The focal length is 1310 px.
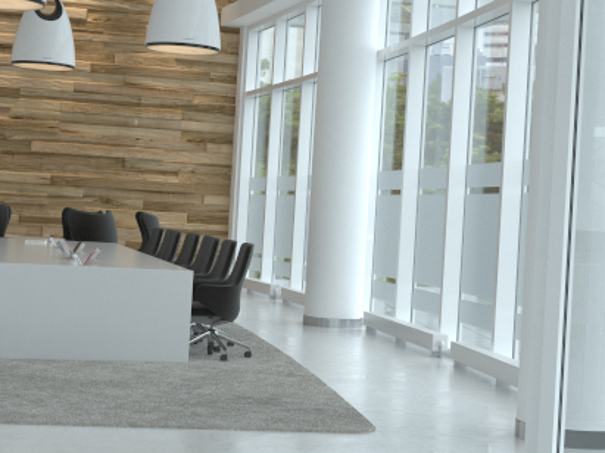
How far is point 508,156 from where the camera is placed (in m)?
10.8

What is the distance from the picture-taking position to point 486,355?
405 inches

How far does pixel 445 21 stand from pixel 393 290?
124 inches

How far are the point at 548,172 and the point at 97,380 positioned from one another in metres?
4.61

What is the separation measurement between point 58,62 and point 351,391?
10089mm

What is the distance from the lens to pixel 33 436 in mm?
6939

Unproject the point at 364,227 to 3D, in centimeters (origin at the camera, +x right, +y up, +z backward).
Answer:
(70, -1, -1472)

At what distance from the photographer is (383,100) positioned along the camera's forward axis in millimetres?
15437

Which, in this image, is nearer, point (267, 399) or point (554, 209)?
point (554, 209)

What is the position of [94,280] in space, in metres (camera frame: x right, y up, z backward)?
(-1.60, -0.41, -10.24)

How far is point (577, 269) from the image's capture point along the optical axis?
532 centimetres

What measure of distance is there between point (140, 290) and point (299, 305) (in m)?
7.67

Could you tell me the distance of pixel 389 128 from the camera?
1513 cm

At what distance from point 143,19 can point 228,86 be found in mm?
1754

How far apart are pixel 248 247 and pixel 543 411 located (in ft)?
18.5

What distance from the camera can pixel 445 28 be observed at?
41.8 ft

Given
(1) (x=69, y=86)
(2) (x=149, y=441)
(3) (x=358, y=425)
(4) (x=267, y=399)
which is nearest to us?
(2) (x=149, y=441)

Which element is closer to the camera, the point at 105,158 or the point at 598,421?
the point at 598,421

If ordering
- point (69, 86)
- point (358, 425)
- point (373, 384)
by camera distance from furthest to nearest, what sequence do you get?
1. point (69, 86)
2. point (373, 384)
3. point (358, 425)

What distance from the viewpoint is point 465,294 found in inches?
481

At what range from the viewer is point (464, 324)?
1221cm

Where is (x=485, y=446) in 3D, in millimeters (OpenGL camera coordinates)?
(1022, -1230, -7283)
